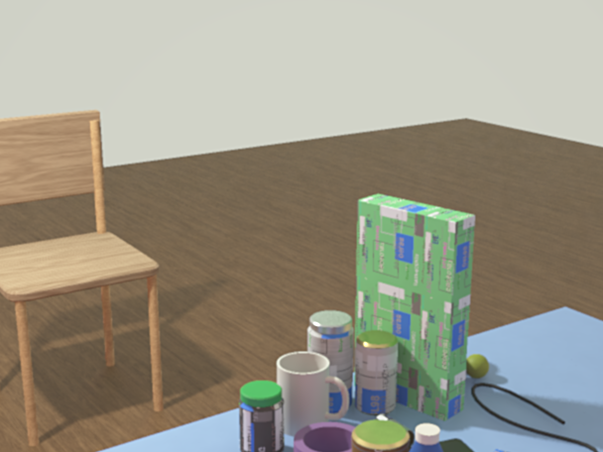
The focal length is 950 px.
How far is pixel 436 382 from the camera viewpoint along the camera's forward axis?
1471mm

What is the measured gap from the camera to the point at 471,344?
1.76m

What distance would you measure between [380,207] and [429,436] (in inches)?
16.64

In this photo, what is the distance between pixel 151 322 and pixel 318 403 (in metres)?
1.43

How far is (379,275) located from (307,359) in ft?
0.57

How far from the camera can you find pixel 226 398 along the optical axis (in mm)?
2931

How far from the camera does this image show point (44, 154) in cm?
287.8

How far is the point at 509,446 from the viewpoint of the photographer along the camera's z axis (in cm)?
140.3

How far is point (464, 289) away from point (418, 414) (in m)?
0.22

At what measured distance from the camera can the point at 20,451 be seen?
2629 millimetres

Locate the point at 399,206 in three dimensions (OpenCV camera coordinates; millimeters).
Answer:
(151, -30, 1465)

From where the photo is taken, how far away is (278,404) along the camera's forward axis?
1.35m

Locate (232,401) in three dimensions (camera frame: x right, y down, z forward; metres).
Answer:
(-0.212, 0.541, 2.912)

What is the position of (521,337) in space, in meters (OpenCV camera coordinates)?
(0.417, 0.212, 1.794)

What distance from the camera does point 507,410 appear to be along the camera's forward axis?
1.51 metres

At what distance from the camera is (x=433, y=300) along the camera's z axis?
1.44 meters
